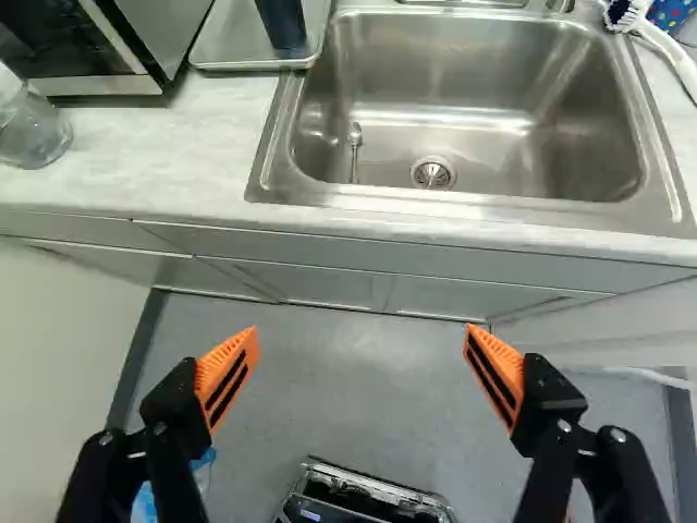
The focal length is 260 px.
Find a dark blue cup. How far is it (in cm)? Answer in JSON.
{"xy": [284, 24], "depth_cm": 44.2}
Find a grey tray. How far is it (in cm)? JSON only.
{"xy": [230, 40], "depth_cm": 48.4}
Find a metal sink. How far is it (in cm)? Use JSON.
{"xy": [546, 120], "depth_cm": 62.1}
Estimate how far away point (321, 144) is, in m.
0.57
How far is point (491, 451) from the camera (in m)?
1.02
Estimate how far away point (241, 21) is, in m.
0.50
